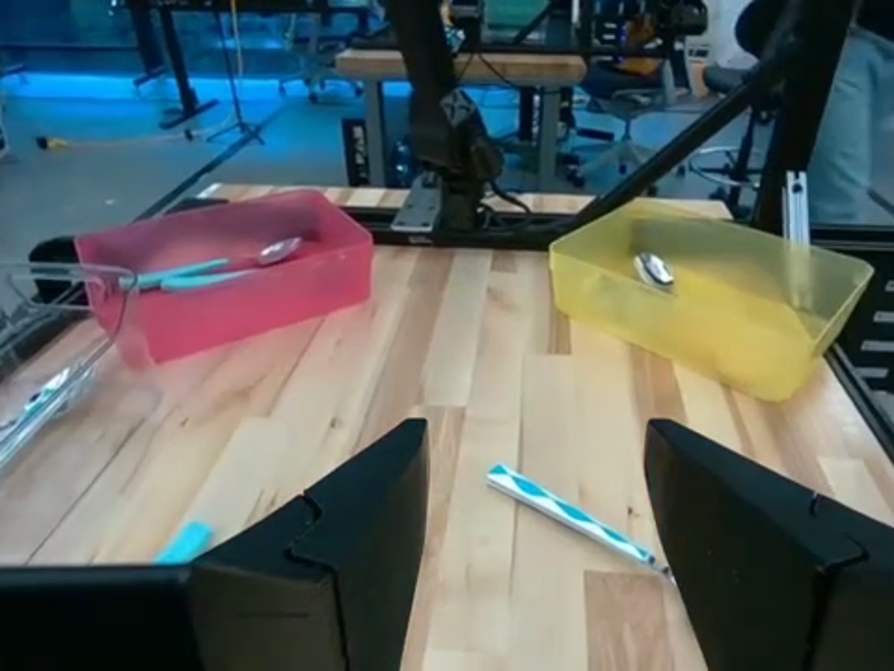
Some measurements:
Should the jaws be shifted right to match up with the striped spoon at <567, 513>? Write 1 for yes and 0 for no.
1

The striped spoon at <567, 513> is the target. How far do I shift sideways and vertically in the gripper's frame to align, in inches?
right 1.7 and down 7.1

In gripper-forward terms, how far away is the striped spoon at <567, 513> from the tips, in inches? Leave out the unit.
9.1

